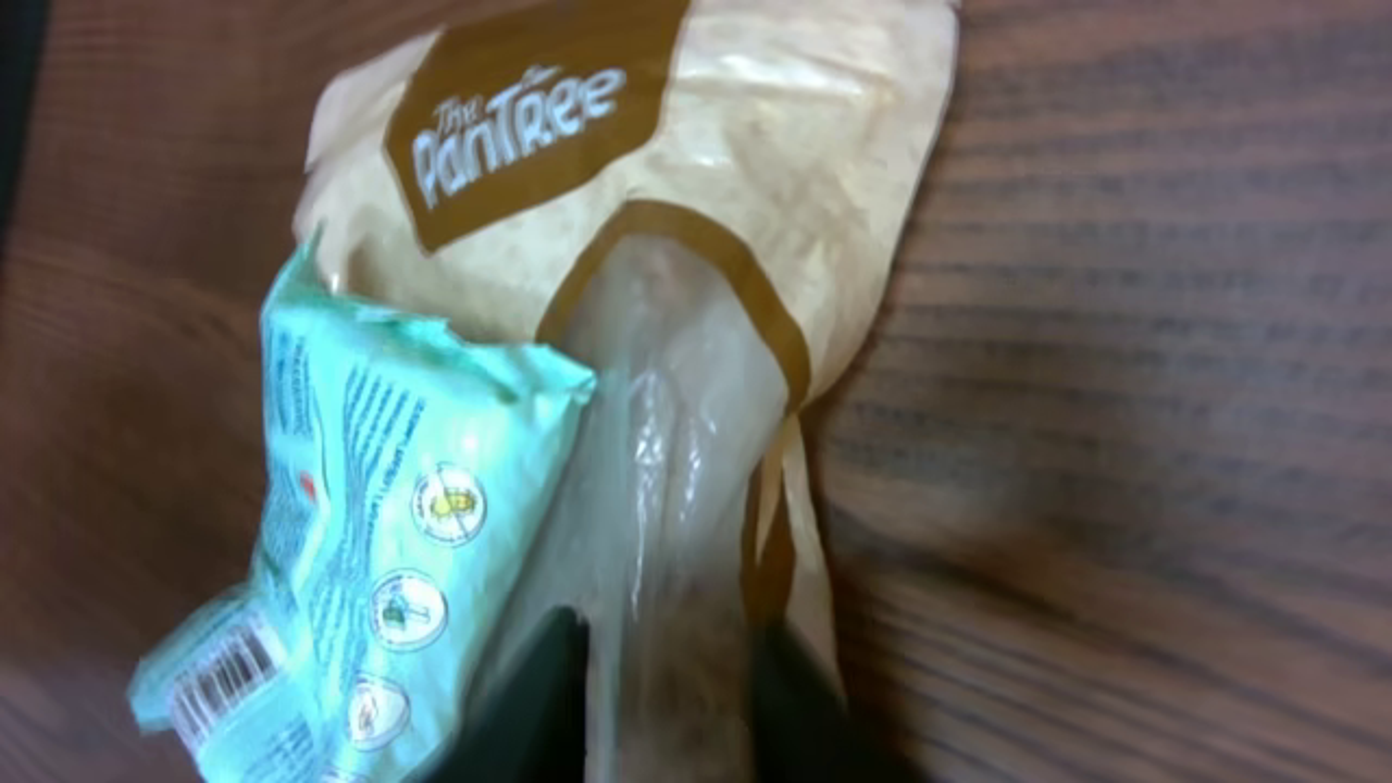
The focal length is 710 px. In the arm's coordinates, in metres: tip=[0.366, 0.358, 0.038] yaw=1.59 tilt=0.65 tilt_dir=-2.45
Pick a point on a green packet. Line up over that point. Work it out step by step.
Green packet: at (307, 681)
Where the gripper would land: (706, 635)
Gap right in the picture ≈ -0.084 m
Gap up in the picture ≈ -0.020 m
Picture right, in the arm's axes = (cos(yaw), sin(yaw)) = (cos(1.59), sin(1.59)) = (-0.019, 1.000)
Picture up, in the arm's axes = (-sin(yaw), cos(yaw)) = (-1.000, -0.019)
Move = gap right × picture right + gap up × picture up = -0.084 × (-0.019, 1.000) + (-0.020) × (-1.000, -0.019) = (0.022, -0.084) m
New position = tip + move = (0.366, 0.358) + (0.022, -0.084) = (0.388, 0.274) m
Distance to move = √(0.022² + (-0.084)²) = 0.087 m
Lined up before the move (within 0.02 m)? 0.087 ≥ 0.02, so no
